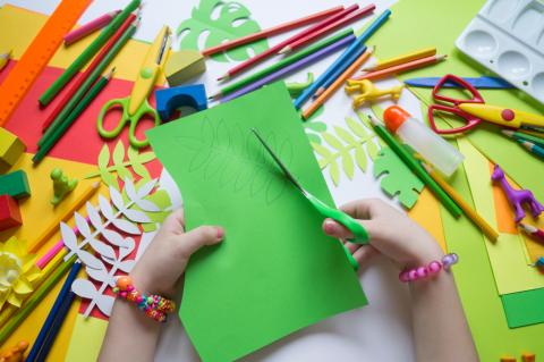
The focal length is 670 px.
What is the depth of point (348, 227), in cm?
59.3
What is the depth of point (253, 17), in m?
0.761
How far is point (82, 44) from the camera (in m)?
0.753
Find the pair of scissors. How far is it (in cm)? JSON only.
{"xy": [321, 204], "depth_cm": 61.2}
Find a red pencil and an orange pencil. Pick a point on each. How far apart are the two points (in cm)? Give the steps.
Red pencil: pixel (286, 43), depth ≈ 74.2 cm
Orange pencil: pixel (400, 68), depth ≈ 72.8 cm
Offset in the image plane ≈ 12.9 cm
Depth offset = 74.2 - 72.8 = 1.4 cm
Total distance = √(offset in the image plane² + depth offset²) = √(12.9² + 1.4²) = 13.0 cm
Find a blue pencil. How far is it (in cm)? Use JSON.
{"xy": [342, 59], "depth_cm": 73.0}
